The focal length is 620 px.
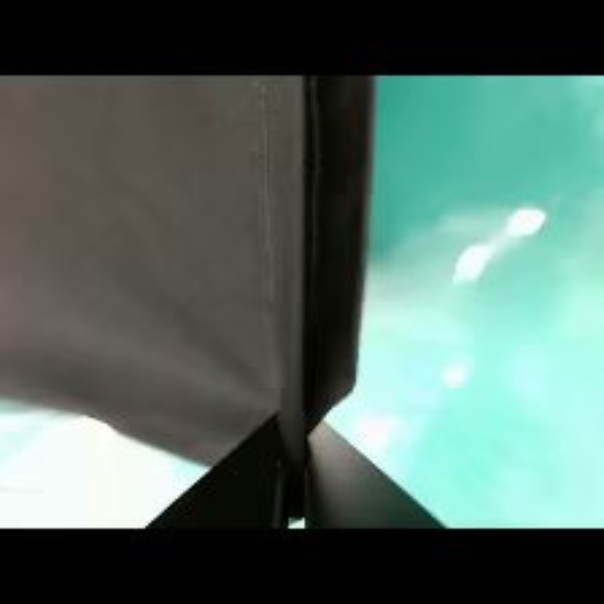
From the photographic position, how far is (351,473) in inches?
5.00

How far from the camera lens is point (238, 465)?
129mm
